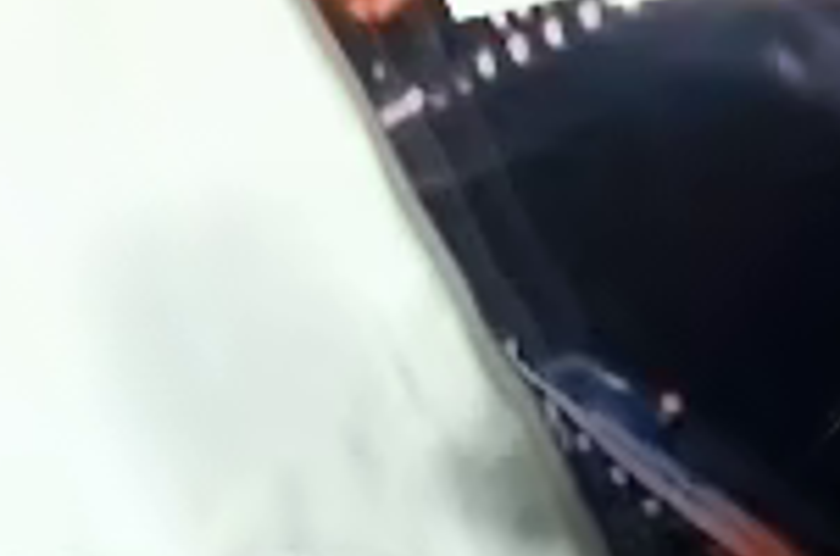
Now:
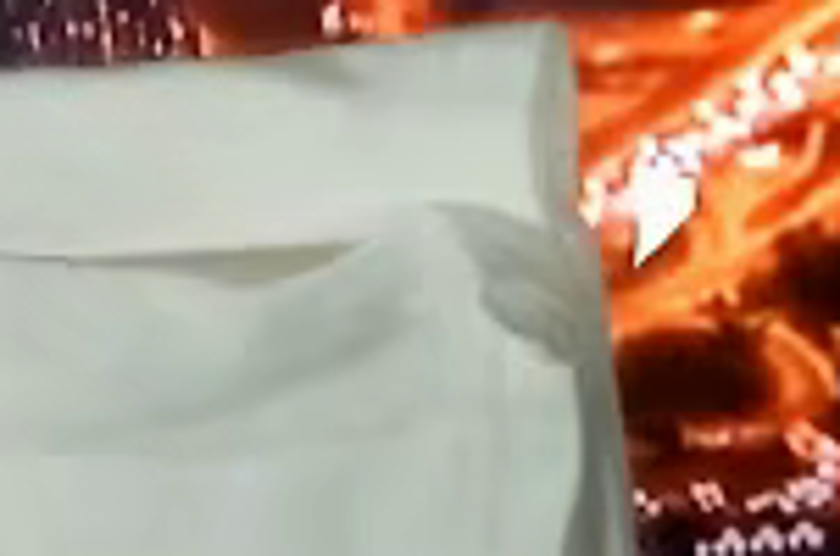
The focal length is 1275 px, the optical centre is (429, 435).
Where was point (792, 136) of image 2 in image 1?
out of view
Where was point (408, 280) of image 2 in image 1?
out of view
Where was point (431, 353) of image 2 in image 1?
out of view
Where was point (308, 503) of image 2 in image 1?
out of view
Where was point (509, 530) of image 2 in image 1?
out of view
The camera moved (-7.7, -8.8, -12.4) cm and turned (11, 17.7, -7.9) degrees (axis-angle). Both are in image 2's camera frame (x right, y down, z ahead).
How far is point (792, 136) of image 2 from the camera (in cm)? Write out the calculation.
In image 1: out of view, so can't triangulate
Estimated depth ≈ 21.9 cm
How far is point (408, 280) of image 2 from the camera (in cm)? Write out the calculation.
In image 1: out of view, so can't triangulate
Estimated depth ≈ 25.7 cm
